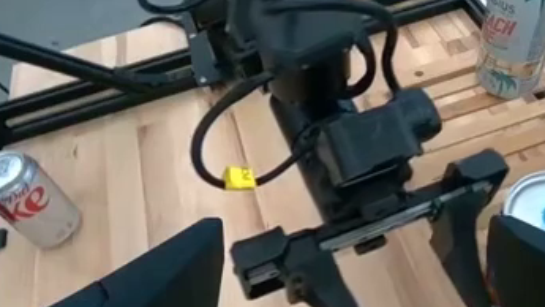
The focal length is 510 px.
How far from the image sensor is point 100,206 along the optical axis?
67.3cm

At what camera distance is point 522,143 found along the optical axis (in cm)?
41.4

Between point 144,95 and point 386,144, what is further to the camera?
point 144,95

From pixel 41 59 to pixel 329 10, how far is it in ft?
1.687

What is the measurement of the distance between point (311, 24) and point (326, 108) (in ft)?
0.197

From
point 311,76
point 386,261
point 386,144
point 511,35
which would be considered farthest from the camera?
point 386,261

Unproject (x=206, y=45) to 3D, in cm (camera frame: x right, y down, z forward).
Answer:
(-9.9, -16.5, 79.4)

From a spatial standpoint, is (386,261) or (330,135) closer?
(330,135)

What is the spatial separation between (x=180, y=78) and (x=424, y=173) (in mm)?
451

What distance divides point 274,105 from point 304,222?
10.37 inches

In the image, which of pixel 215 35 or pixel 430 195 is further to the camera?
pixel 215 35

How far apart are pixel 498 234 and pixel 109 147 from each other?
688mm

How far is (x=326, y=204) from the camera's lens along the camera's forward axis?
0.319 m

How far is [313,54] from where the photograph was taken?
11.03 inches

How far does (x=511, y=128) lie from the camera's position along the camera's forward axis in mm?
427

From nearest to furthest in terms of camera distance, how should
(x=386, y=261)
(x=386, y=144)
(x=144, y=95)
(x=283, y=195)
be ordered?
(x=386, y=144) → (x=386, y=261) → (x=283, y=195) → (x=144, y=95)

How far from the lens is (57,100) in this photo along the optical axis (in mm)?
792

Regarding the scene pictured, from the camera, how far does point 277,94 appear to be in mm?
328

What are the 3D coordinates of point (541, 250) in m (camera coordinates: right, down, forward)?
(0.045, 0.016, 0.083)

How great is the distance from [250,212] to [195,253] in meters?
0.538

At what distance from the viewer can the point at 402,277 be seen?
0.538 metres

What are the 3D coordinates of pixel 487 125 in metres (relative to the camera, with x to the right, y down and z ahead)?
(0.187, -0.024, 0.432)

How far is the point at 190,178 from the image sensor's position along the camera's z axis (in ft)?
2.208
